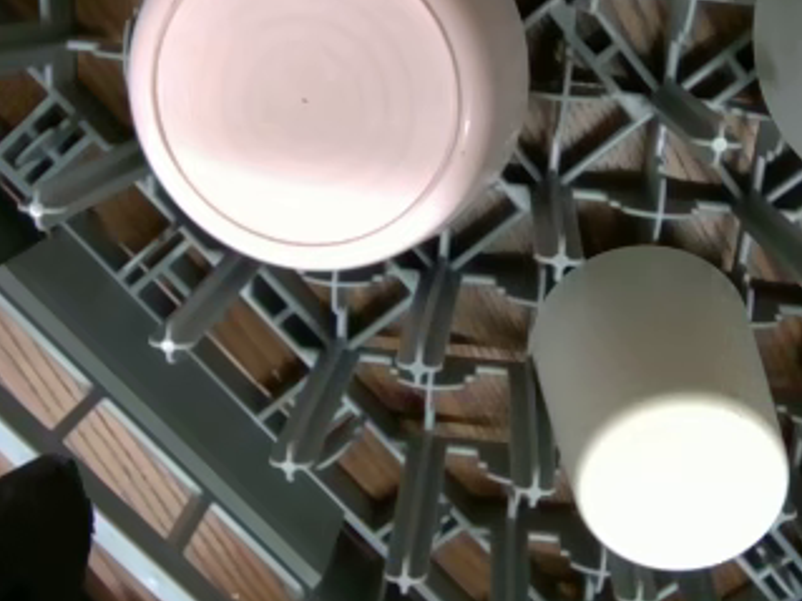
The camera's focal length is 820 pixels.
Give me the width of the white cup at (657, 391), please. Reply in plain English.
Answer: I'd put it at 60 mm.
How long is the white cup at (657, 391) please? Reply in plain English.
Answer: Somewhere around 98 mm.
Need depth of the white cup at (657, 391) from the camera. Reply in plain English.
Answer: Depth: 210 mm.
